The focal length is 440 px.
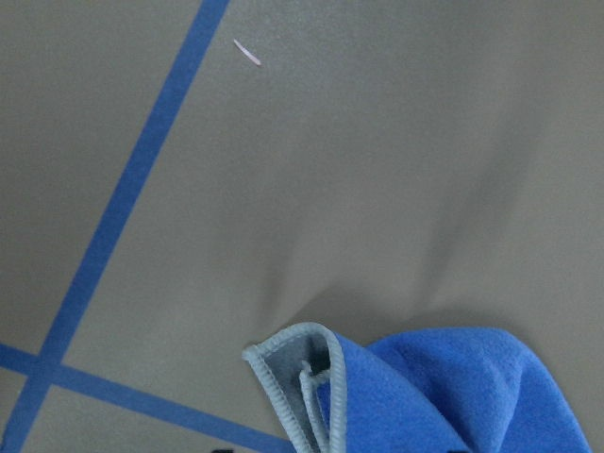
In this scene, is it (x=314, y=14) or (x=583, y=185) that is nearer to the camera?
(x=314, y=14)

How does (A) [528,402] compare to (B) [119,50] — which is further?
(A) [528,402]

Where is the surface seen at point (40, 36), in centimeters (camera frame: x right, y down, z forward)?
(-10.8, -7.8, 17.8)

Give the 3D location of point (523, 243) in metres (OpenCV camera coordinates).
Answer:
(0.117, 0.010, 0.232)

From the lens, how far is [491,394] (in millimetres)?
204

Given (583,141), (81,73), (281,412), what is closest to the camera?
(81,73)

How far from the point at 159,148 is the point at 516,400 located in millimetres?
205

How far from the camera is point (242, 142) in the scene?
198mm

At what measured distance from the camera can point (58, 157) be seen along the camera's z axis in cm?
18.5

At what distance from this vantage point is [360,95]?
0.206 m

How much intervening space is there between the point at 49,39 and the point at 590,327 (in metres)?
0.307

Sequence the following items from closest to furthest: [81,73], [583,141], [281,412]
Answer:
[81,73] → [281,412] → [583,141]

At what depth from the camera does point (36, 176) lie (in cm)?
18.4

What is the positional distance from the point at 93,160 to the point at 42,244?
0.139ft

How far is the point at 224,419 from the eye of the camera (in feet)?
0.693

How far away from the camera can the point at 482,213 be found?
225mm

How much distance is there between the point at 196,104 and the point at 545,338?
22.0 cm

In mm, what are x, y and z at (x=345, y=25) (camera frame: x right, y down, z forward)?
(20, -92, 201)

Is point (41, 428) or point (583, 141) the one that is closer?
point (41, 428)

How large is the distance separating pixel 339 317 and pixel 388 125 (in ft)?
0.317

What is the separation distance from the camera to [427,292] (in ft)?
0.736

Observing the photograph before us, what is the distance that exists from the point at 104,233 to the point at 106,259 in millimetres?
11

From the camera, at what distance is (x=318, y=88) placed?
0.663 feet
